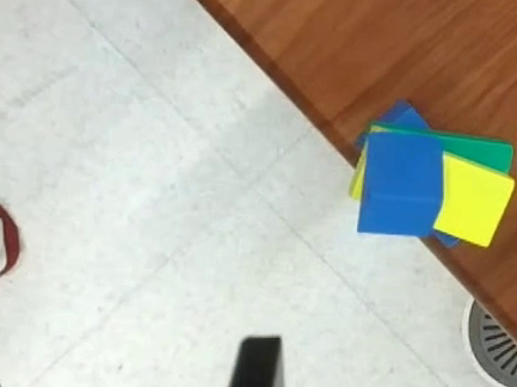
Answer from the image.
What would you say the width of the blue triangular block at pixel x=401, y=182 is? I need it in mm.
Approximately 30 mm.
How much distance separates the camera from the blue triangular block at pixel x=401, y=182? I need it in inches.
Maybe 13.0 in.
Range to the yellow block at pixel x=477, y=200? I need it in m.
0.339 m or so.
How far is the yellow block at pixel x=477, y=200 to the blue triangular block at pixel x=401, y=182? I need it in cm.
3.1 cm
